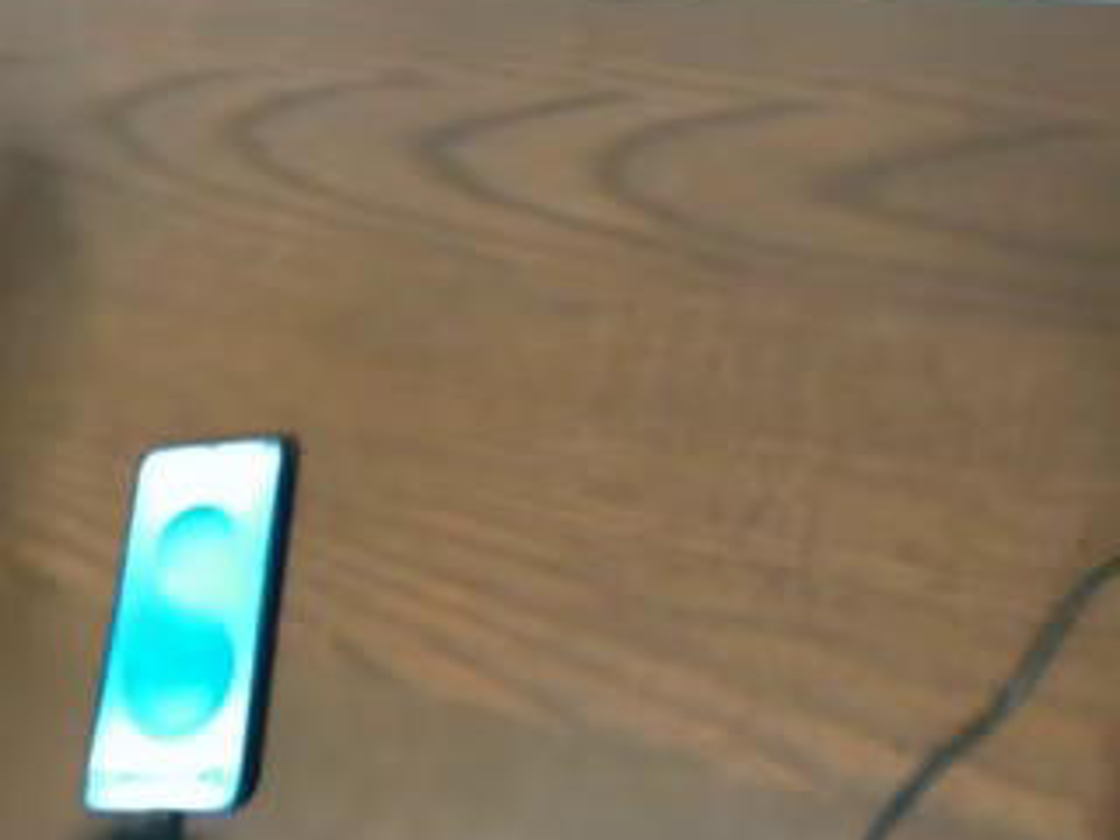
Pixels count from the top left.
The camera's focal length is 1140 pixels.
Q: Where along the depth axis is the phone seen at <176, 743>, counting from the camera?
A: Looks like 46.0cm.
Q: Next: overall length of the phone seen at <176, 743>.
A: close to 15.6cm
